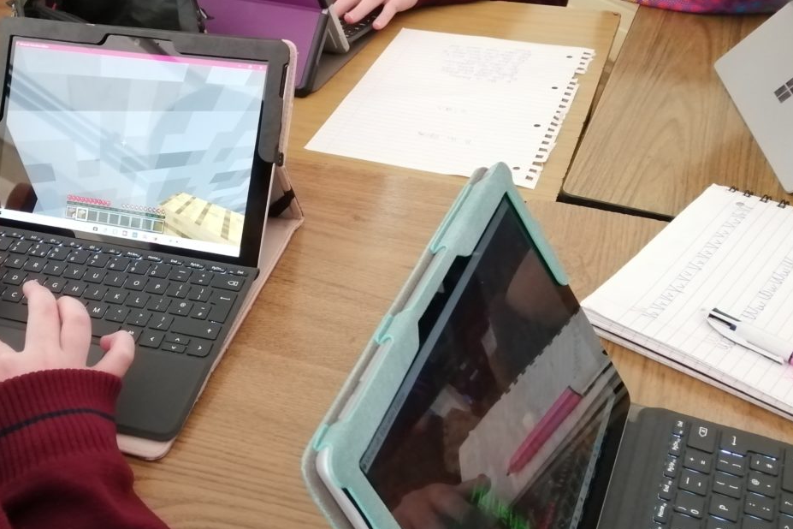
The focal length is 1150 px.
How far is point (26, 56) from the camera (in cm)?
92.2
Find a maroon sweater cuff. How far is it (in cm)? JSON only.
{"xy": [35, 421], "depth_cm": 71.5}
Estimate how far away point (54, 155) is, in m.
0.906
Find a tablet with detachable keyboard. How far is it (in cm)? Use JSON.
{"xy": [117, 209], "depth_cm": 87.9}
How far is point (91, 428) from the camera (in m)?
0.709
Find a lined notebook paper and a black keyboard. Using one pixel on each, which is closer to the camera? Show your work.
Lined notebook paper: pixel (458, 104), depth ≈ 105.5 cm
Black keyboard: pixel (105, 288), depth ≈ 84.0 cm
Depths: 84.0 < 105.5
Closer: black keyboard
